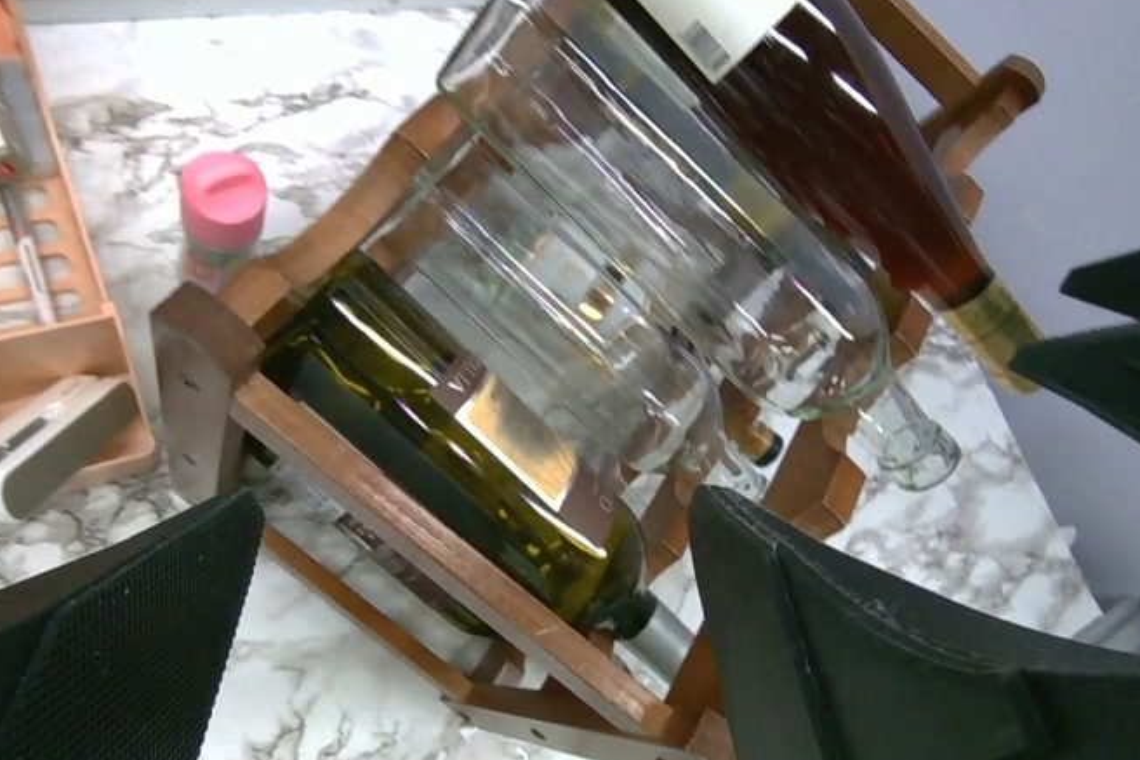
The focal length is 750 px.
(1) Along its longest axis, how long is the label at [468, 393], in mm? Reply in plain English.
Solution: The real-world length of the label at [468, 393] comes to approximately 99mm.
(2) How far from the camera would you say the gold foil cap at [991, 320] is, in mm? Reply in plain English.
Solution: The distance between the lens and the gold foil cap at [991, 320] is 350mm.
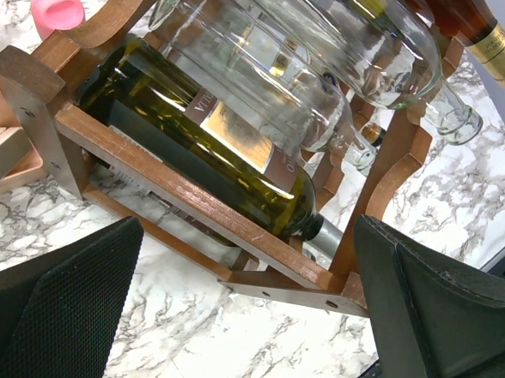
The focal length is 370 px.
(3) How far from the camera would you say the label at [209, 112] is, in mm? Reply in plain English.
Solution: The distance between the lens and the label at [209, 112] is 274mm.
